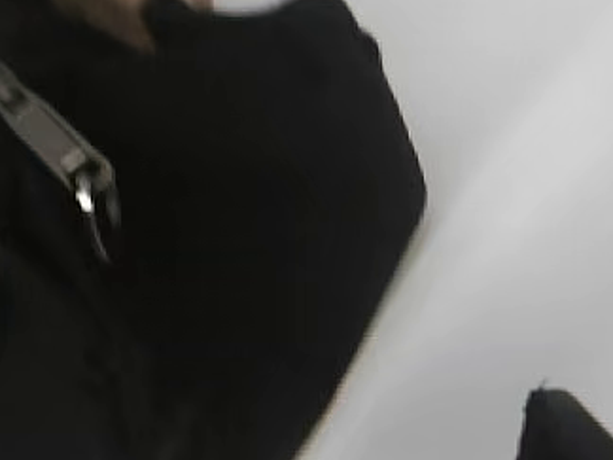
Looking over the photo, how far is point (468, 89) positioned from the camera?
364 millimetres

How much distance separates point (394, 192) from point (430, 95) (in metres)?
0.090

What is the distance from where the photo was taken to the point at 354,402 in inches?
13.17

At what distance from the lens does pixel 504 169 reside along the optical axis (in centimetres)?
35.4

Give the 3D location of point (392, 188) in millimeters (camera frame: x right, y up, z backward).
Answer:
(26, 13, -285)

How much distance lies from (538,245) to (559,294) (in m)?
0.020

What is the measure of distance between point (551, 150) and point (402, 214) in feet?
0.292

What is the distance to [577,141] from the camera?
356 millimetres

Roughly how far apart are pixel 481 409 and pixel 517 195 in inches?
3.27

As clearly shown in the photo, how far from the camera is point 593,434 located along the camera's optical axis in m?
0.103

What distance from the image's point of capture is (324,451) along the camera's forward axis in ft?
1.085

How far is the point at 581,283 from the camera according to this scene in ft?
1.117

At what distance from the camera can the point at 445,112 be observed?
362mm

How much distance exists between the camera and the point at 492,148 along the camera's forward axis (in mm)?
357

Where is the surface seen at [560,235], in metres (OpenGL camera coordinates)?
(0.096, -0.002, -0.346)

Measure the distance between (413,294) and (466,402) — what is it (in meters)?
0.044

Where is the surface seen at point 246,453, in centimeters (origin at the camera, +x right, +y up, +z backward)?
(-1.8, -6.7, -28.0)
